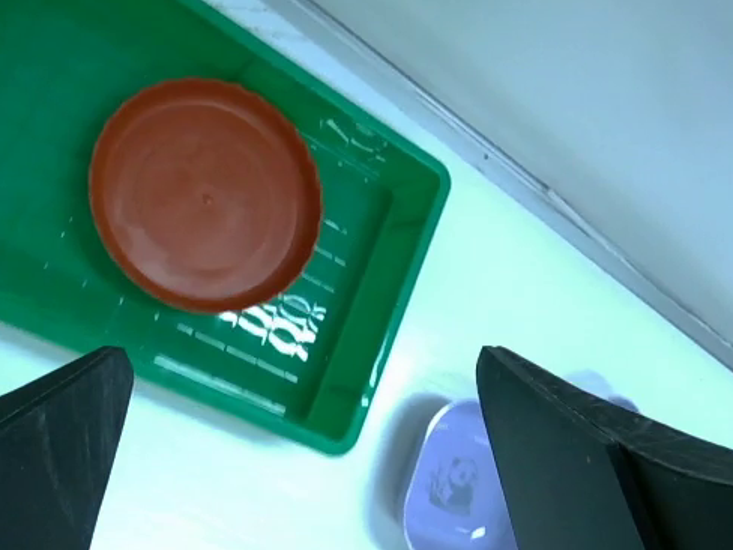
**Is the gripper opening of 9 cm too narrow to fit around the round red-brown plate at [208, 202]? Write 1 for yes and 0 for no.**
1

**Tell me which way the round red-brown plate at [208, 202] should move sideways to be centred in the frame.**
right

